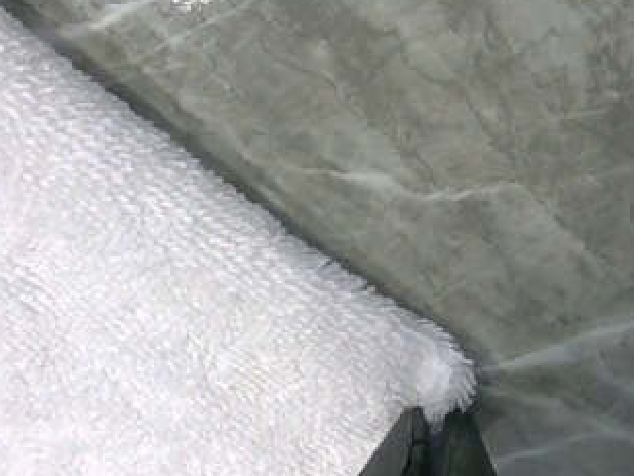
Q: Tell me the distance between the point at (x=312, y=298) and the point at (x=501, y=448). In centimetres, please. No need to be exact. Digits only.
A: 5
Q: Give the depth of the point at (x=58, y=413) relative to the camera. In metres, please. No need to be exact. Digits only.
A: 0.16
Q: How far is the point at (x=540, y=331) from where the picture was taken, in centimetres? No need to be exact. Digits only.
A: 13
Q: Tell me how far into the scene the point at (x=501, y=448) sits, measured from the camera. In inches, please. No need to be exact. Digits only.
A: 6
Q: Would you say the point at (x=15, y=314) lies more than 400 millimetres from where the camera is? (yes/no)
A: No
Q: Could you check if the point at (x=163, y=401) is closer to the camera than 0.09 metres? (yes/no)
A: No
